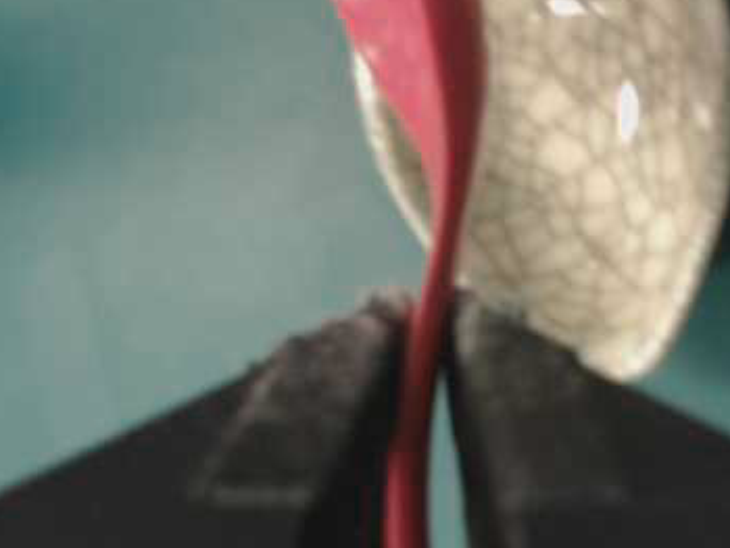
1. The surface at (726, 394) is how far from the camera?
230 millimetres
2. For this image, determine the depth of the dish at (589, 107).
234 millimetres
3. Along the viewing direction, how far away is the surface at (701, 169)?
214 millimetres
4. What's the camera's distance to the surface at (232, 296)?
271 millimetres
